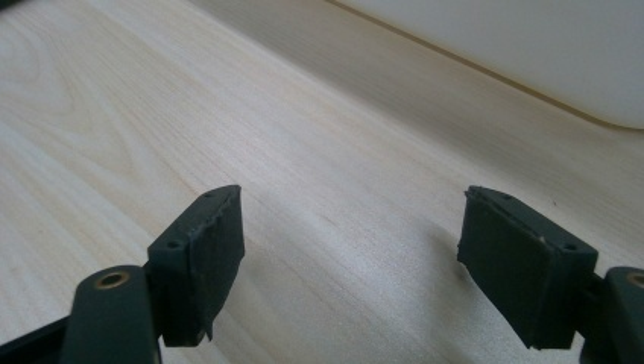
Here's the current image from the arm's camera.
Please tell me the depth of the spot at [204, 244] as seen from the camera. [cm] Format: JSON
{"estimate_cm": 6.8}
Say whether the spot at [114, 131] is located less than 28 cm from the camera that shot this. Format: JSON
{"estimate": true}
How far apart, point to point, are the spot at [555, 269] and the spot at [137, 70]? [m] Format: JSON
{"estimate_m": 0.172}
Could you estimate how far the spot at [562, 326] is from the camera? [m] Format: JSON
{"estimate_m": 0.064}
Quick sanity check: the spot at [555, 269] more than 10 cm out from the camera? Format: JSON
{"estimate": false}
